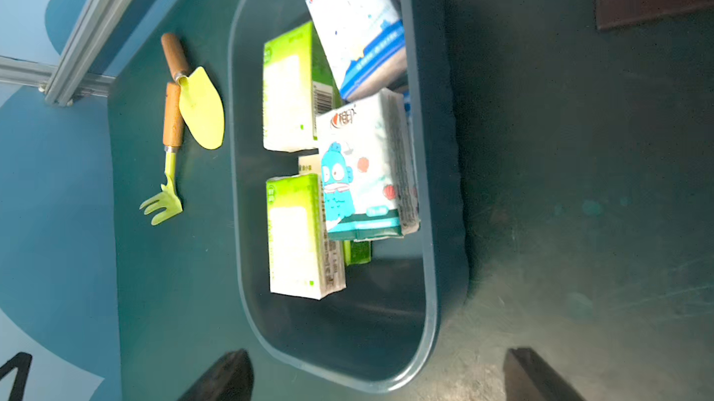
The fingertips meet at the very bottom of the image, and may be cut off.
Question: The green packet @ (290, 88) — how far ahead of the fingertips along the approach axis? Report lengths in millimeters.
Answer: 175 millimeters

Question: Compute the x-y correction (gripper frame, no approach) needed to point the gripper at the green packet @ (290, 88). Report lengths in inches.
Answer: Left 2.3 inches, up 1.5 inches

